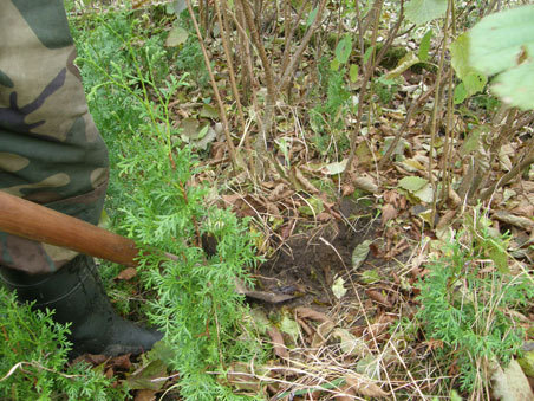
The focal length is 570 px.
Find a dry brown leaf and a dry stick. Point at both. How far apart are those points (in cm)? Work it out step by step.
Dry brown leaf: at (311, 314), depth ≈ 112.9 cm
Dry stick: at (448, 138), depth ≈ 111.8 cm
Offset in the image plane ≈ 43.8 cm
Depth offset = 112.9 - 111.8 = 1.1 cm
Distance = √(offset in the image plane² + depth offset²) = √(43.8² + 1.1²) = 43.8 cm
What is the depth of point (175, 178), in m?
0.87
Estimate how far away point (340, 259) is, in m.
1.19
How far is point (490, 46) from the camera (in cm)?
50.1
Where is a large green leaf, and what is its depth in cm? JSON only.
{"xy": [466, 69], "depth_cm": 80.3}
